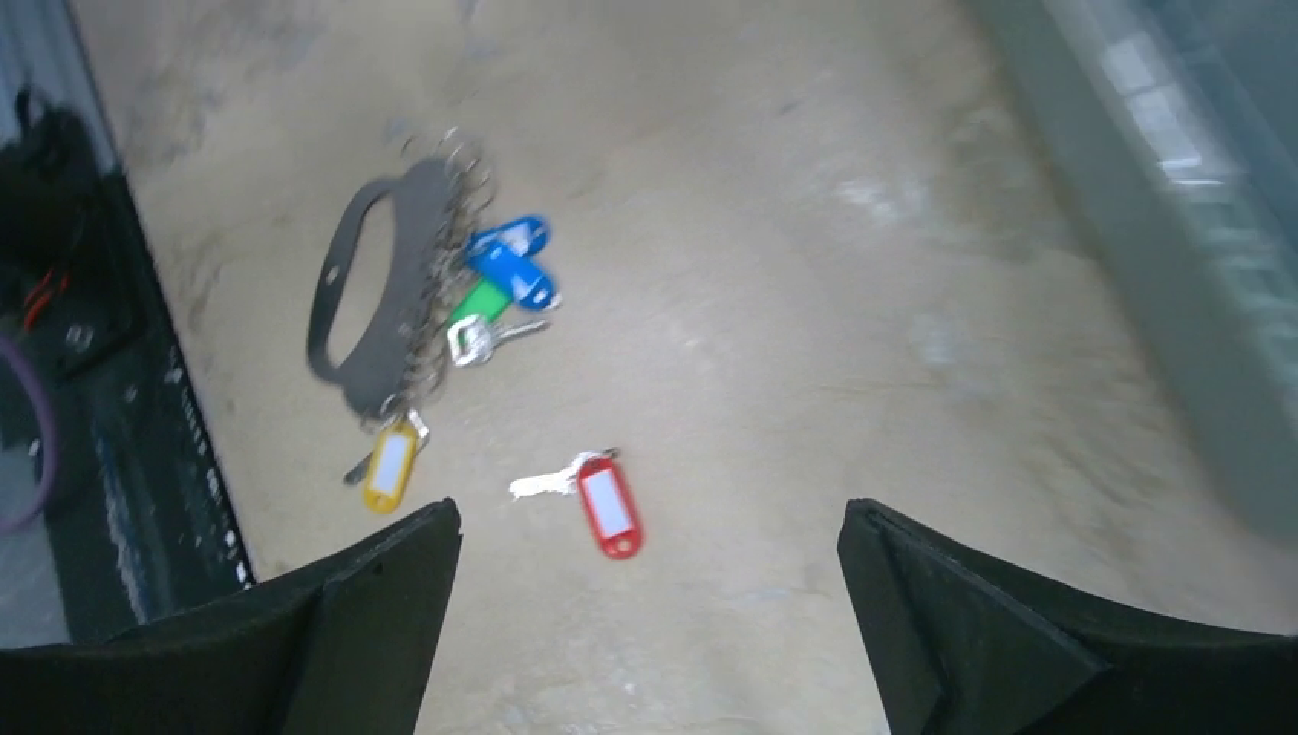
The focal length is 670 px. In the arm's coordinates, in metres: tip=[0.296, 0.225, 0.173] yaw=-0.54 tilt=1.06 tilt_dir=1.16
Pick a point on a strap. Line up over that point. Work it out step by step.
Strap: at (366, 374)
Where the gripper would land: (738, 512)
Error right in the picture ≈ -0.200 m
Error up in the picture ≈ 0.076 m
Picture right, in the arm's axes = (cos(yaw), sin(yaw)) = (cos(-0.54), sin(-0.54)) = (0.858, -0.514)
Picture up, in the arm's axes = (-sin(yaw), cos(yaw)) = (0.514, 0.858)
Move = error right × picture right + error up × picture up = -0.200 × (0.858, -0.514) + 0.076 × (0.514, 0.858) = (-0.133, 0.168) m
New position = tip + move = (0.296, 0.225) + (-0.133, 0.168) = (0.163, 0.393) m
Length of the move = √((-0.133)² + 0.168²) = 0.214 m
Lined up before the move (within 0.02 m)? 0.214 ≥ 0.02, so no
